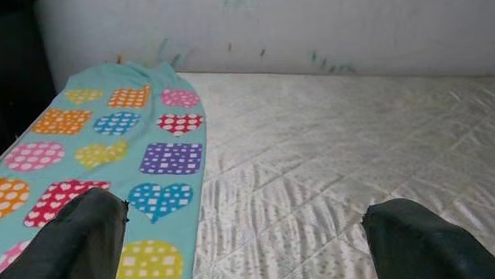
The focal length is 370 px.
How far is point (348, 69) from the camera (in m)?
1.296
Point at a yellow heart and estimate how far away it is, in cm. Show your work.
Pixel: (93, 155)
Endpoints: (78, 160), (127, 145)
Apparent size = √((127 − 78)² + (160 − 145)²) = 51 px
Real size ≈ 11.5 cm
Distance from the camera = focal length × real size / apparent size = 370 × 11.5 / 51 = 83.4 cm
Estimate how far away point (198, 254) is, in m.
0.589
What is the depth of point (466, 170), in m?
0.790
